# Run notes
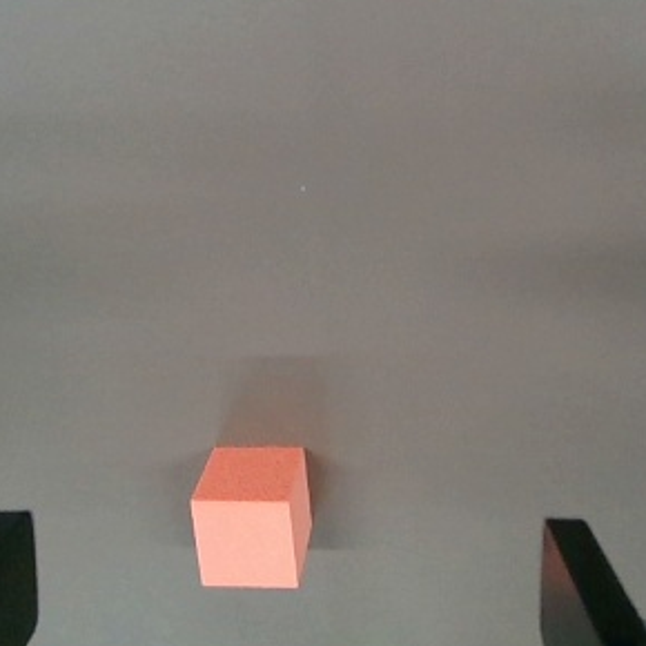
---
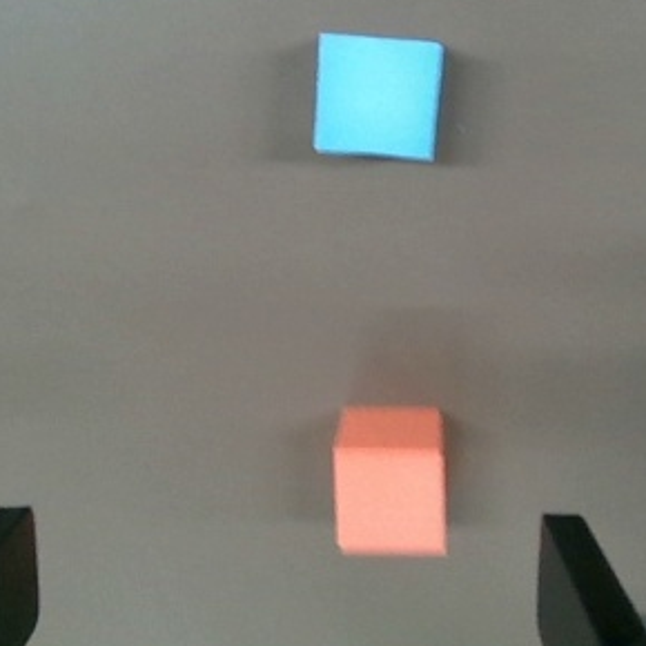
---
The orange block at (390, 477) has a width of 2.5 inches.
